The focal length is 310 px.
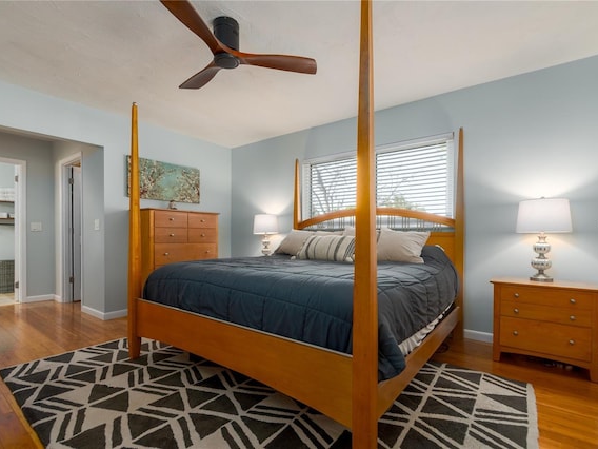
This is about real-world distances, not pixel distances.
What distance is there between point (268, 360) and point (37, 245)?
186 inches

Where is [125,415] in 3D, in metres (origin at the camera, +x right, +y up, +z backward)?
(-0.91, -1.01, -1.61)

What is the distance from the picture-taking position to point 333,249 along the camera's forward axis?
2.87 meters

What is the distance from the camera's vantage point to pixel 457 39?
2197 millimetres

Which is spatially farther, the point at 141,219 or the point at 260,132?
the point at 260,132

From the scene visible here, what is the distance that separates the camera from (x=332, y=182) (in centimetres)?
395

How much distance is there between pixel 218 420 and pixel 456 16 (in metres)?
2.77

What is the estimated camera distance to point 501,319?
2.35 metres

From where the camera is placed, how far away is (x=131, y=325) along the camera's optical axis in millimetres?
2345

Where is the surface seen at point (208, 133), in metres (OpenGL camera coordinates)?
(-1.28, 1.29, -4.34)

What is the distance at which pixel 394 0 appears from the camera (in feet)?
5.96

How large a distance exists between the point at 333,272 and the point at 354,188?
2.00m

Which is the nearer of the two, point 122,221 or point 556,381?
point 556,381

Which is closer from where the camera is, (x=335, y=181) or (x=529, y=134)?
(x=529, y=134)

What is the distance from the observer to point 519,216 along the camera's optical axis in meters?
2.40

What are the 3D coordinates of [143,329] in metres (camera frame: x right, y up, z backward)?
(-1.17, -0.79, -2.31)

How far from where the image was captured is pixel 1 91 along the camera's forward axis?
9.42 feet

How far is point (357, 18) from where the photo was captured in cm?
200

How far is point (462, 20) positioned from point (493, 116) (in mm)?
1131

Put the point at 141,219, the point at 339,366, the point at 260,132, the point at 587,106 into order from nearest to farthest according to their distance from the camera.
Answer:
the point at 339,366 < the point at 587,106 < the point at 141,219 < the point at 260,132

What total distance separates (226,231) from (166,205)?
3.60ft

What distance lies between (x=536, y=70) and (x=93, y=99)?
4264mm

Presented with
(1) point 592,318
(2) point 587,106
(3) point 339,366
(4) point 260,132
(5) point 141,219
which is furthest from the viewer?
(4) point 260,132
